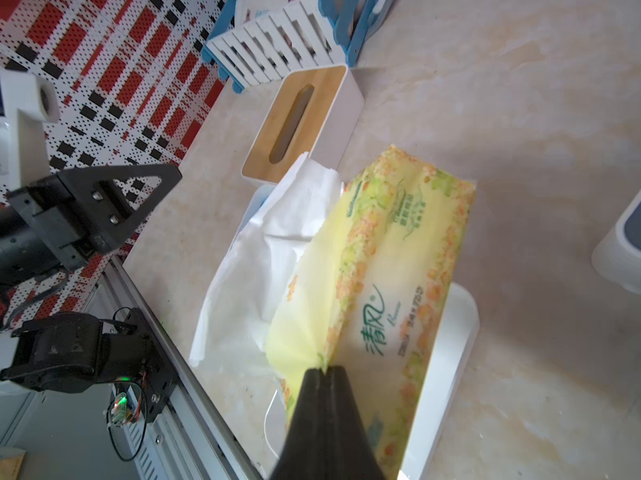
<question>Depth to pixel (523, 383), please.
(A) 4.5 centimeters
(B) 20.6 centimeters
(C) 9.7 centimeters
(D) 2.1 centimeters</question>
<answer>(B) 20.6 centimeters</answer>
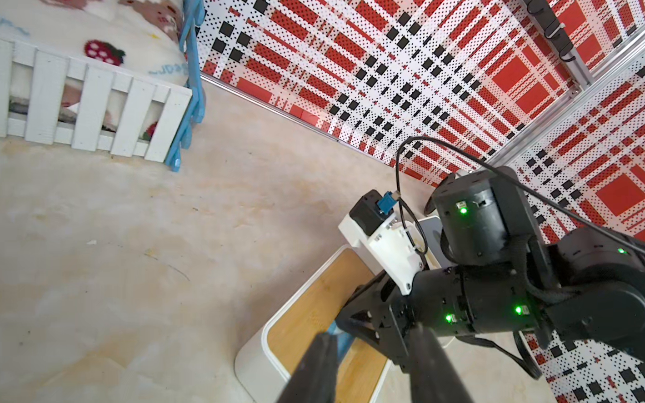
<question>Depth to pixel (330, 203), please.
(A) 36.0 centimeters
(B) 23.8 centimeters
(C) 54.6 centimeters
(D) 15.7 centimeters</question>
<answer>(C) 54.6 centimeters</answer>
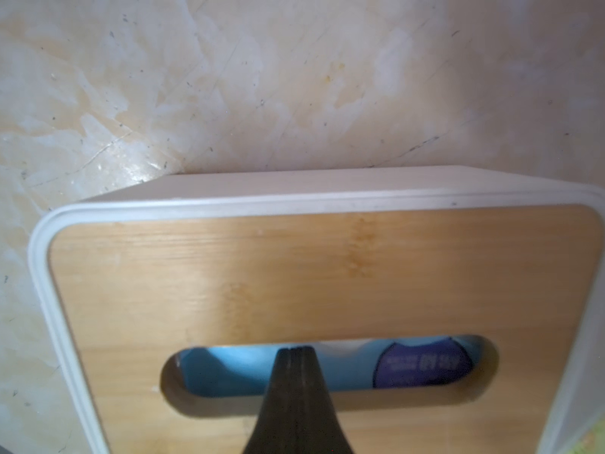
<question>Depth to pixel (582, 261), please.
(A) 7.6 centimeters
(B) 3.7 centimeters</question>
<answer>(A) 7.6 centimeters</answer>
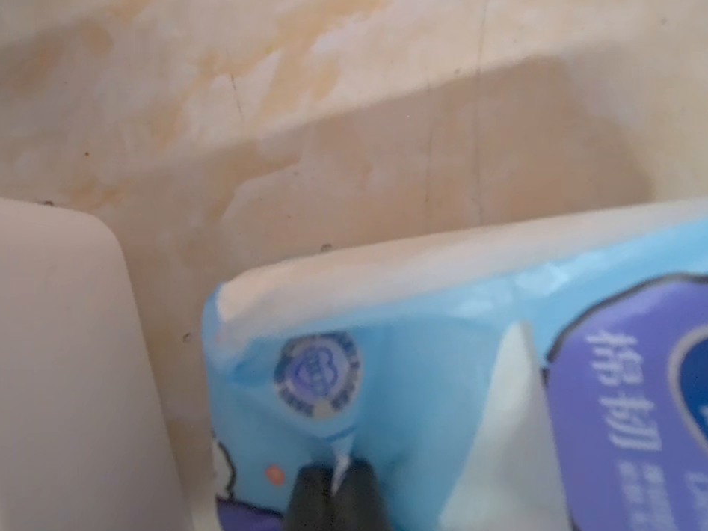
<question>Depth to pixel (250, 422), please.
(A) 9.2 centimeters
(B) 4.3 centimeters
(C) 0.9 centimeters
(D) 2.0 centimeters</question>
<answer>(A) 9.2 centimeters</answer>
